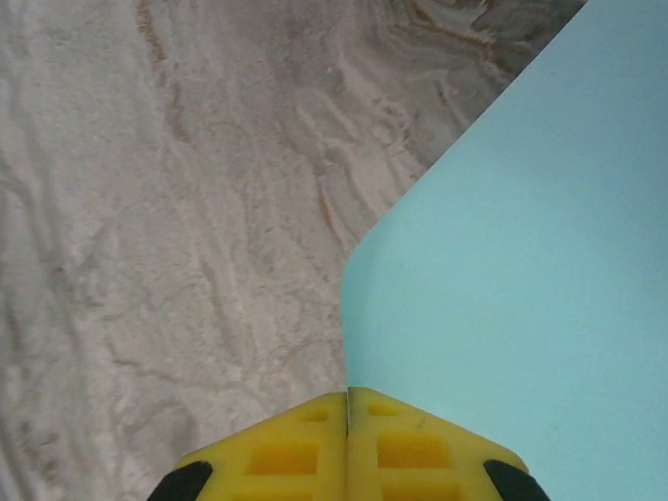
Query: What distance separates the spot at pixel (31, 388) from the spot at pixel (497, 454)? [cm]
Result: 23.2 cm.
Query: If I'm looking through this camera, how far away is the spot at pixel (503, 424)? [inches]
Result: 4.2 in.
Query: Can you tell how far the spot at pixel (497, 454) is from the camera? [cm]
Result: 6.4 cm.
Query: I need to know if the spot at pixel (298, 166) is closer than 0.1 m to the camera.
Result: No.
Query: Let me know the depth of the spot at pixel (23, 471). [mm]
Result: 207 mm.
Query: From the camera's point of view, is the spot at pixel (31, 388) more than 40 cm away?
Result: No.
